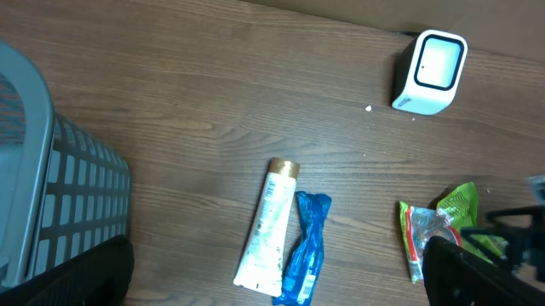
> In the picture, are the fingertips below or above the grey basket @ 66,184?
The fingertips appear below the grey basket @ 66,184 in the picture.
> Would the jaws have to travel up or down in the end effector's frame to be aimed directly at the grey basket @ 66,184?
Move down.
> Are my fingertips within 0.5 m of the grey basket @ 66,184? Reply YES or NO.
YES.
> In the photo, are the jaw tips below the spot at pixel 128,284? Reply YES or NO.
NO.
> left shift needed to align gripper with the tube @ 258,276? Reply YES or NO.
YES.
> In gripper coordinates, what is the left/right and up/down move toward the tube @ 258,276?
Go 2.4 cm to the left and 29.2 cm down.
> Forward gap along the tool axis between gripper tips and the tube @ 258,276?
That'd be 23.3 cm.
